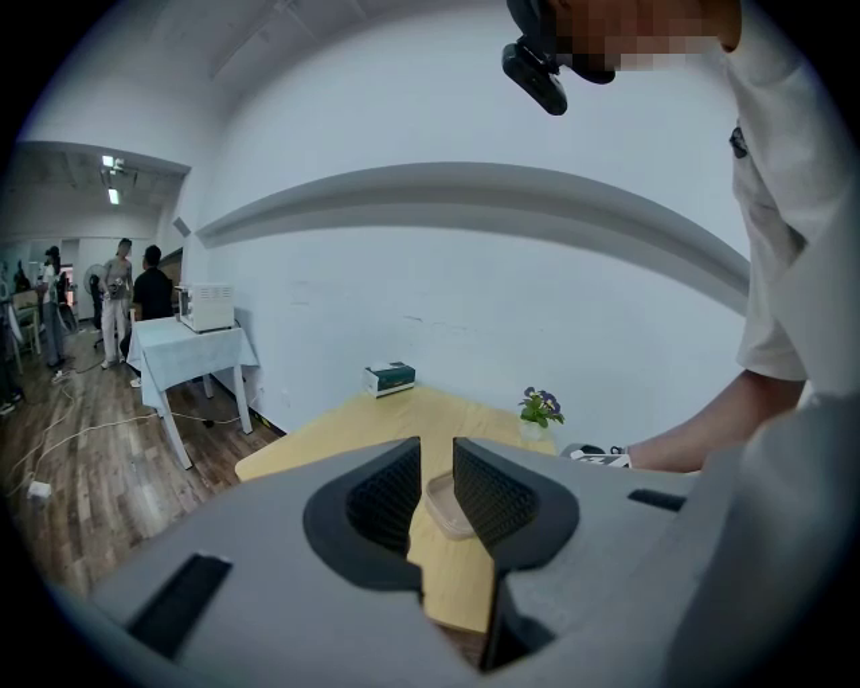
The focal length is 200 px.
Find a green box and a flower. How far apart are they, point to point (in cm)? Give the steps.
Green box: at (389, 380), depth ≈ 62.2 cm
Flower: at (542, 405), depth ≈ 47.0 cm
Difference in the image plane ≈ 41.9 cm
Depth difference = 62.2 - 47.0 = 15.2 cm
Total distance = √(difference in the image plane² + depth difference²) = √(41.9² + 15.2²) = 44.6 cm
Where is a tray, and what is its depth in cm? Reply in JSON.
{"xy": [446, 500], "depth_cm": 29.6}
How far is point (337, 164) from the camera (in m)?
0.553
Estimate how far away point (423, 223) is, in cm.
66.2
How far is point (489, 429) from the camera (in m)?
0.547
